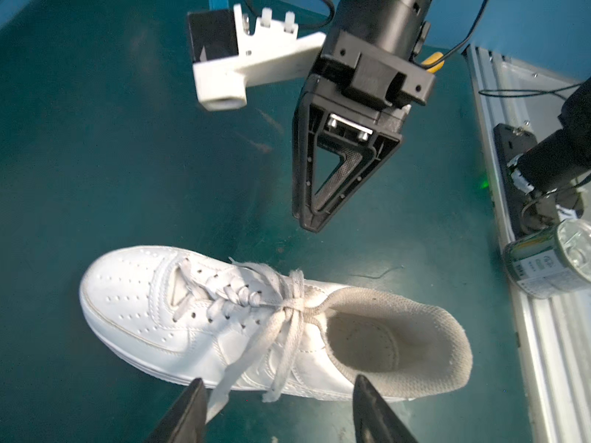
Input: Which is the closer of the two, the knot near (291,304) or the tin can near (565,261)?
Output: The knot.
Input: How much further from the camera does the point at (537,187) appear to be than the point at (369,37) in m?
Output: About 0.227 m.
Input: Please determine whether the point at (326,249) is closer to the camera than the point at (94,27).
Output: Yes.
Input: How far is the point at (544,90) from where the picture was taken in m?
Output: About 0.539 m.
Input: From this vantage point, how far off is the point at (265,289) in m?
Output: About 0.182 m.
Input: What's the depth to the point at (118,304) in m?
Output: About 0.181 m.
